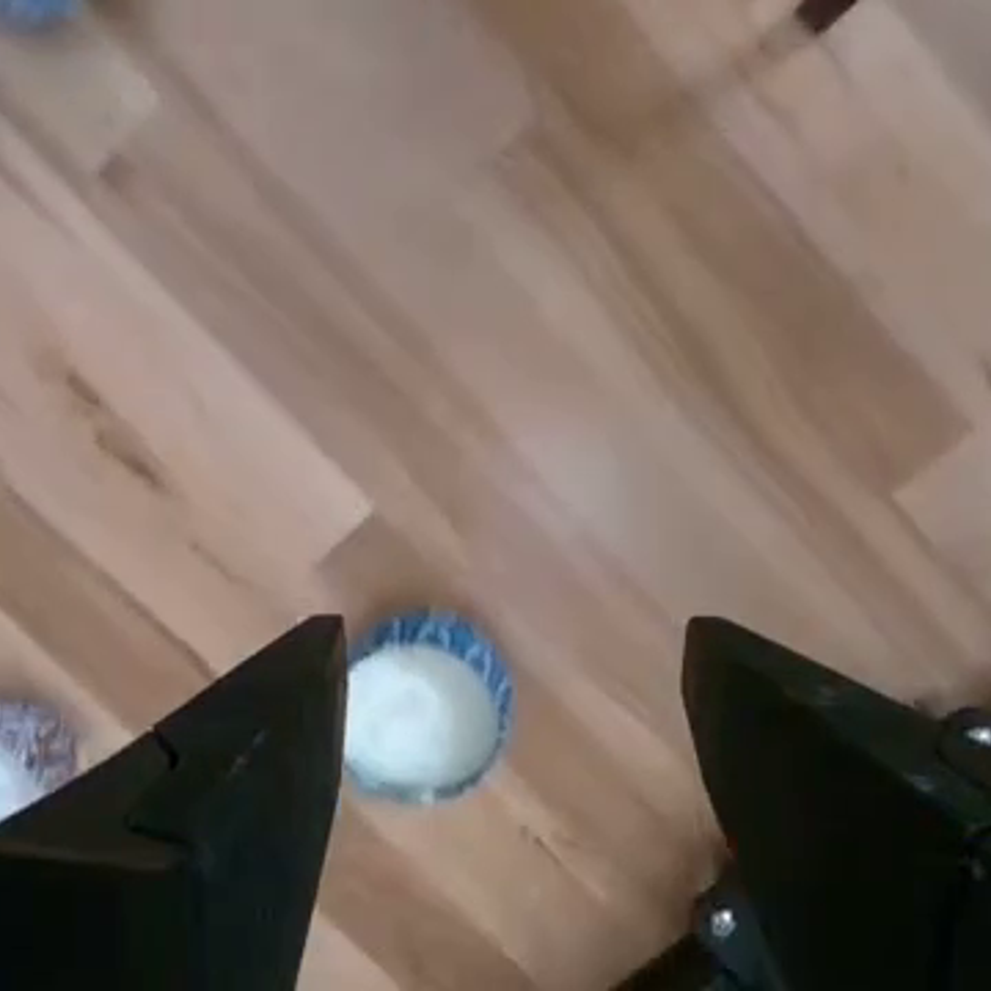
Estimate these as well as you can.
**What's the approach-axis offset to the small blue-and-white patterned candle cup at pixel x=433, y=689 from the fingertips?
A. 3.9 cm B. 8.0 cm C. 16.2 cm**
C

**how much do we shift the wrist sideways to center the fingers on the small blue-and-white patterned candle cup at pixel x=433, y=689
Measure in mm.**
Left 16 mm

